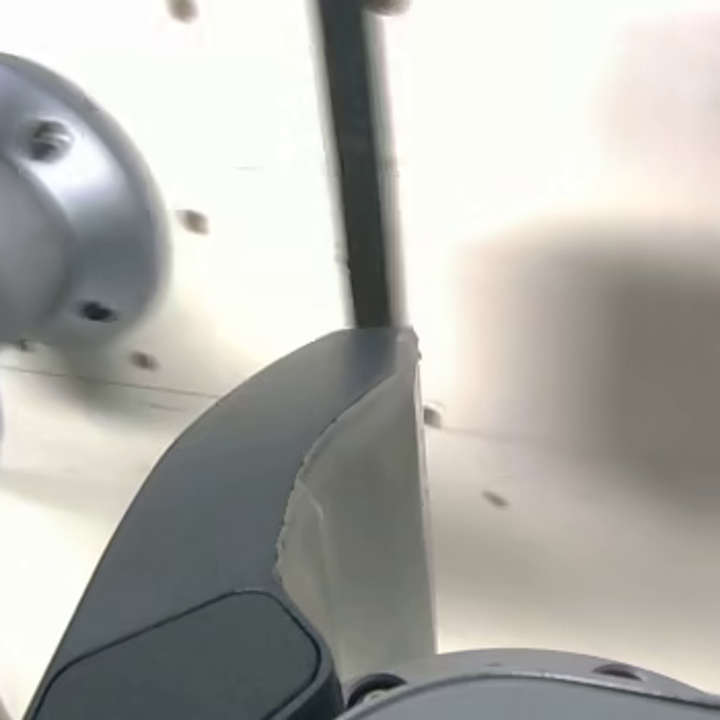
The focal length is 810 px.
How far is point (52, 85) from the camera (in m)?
0.251
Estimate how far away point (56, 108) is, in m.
0.249
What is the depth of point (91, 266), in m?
0.270
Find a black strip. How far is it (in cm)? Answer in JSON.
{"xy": [352, 46], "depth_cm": 22.3}
